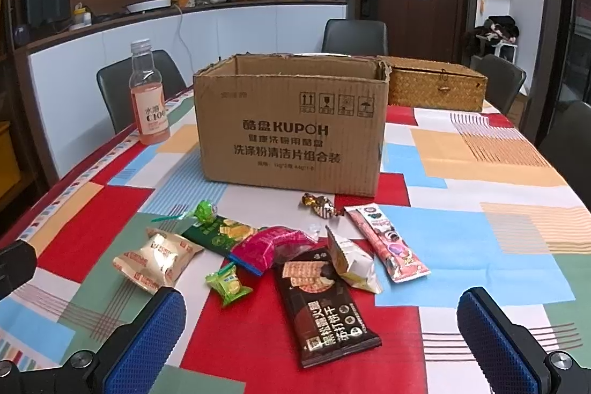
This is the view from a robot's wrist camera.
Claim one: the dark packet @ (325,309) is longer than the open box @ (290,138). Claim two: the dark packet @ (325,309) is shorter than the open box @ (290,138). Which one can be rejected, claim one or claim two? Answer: claim one
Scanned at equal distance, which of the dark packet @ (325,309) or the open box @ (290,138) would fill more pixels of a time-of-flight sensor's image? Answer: the open box
